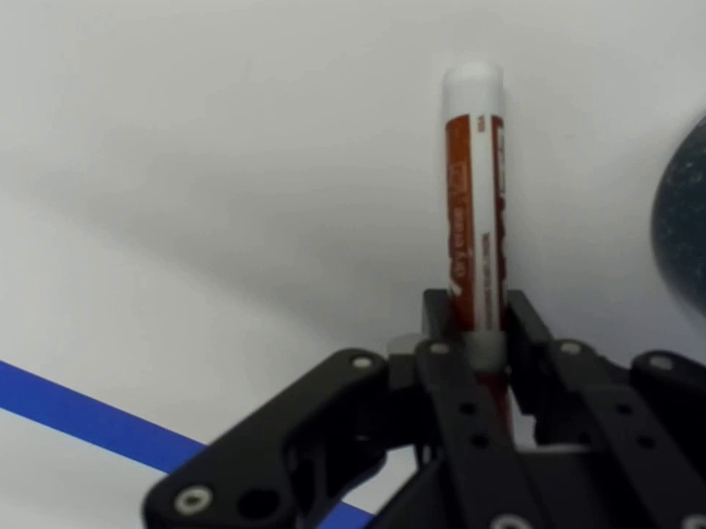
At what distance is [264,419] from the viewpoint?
0.10 metres

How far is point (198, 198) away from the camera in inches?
7.66

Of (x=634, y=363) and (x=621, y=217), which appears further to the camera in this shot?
(x=621, y=217)

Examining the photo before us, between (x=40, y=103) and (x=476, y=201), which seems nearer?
(x=476, y=201)

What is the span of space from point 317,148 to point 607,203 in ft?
0.34

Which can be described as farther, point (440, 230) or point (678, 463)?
point (440, 230)

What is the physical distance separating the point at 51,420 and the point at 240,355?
9.0 cm

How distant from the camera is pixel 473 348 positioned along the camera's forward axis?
0.15 m

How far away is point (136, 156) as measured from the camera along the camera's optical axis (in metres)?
0.19

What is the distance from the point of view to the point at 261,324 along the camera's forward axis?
215mm

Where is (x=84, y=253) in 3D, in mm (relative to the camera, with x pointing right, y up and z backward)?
(-100, 4, -205)

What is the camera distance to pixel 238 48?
0.17 m

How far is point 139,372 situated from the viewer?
226 mm

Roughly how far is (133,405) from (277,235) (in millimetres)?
102

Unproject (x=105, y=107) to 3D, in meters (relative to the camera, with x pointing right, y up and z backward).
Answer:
(-0.082, 0.052, -0.183)

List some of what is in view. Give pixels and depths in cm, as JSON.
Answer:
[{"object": "red marker", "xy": [477, 205], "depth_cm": 15.5}]

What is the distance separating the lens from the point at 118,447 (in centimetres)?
24.2

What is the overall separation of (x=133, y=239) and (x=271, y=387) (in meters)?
0.08
